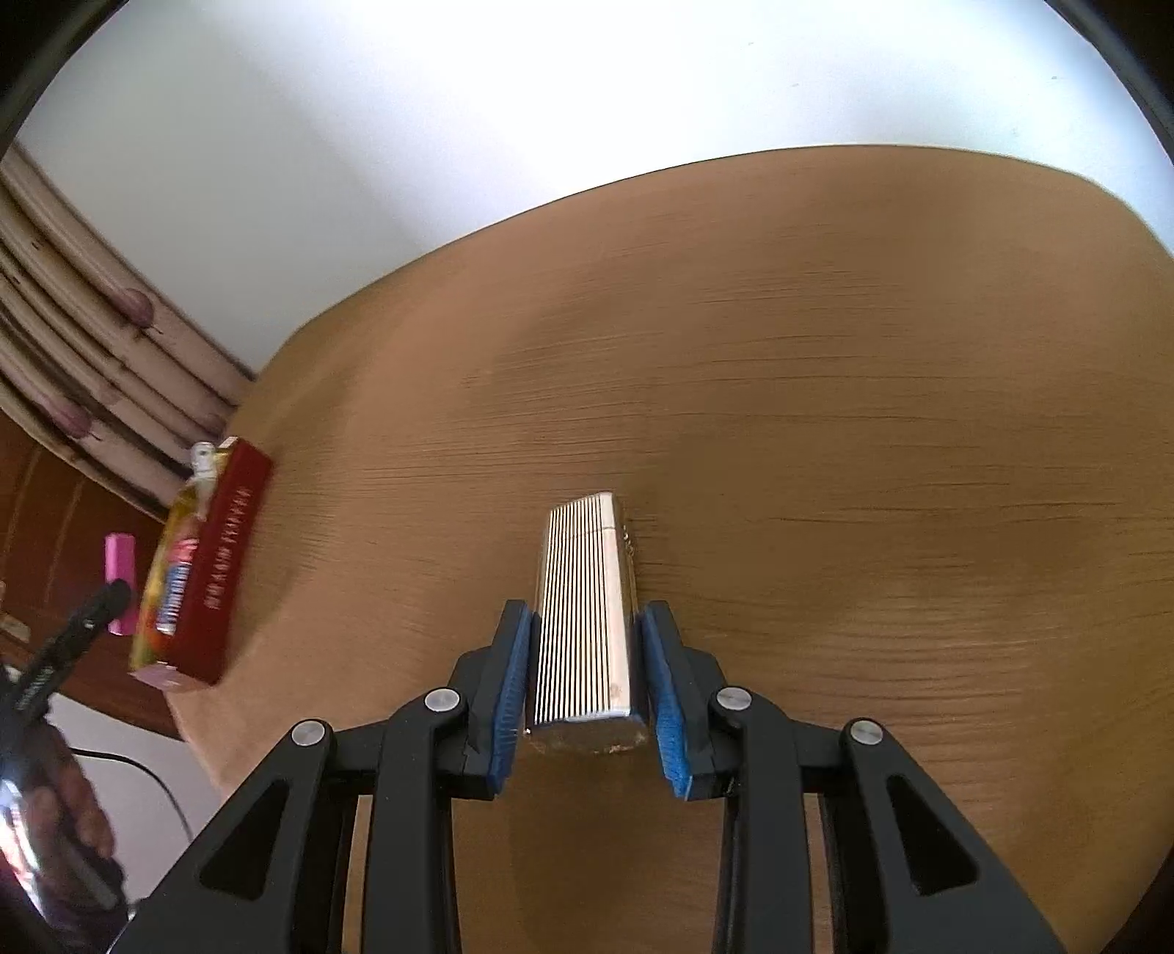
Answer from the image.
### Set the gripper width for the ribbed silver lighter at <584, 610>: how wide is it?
1.0 in

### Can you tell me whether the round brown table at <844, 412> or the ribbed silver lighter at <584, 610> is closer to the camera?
the ribbed silver lighter

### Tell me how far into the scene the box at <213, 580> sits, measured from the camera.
10.5 in

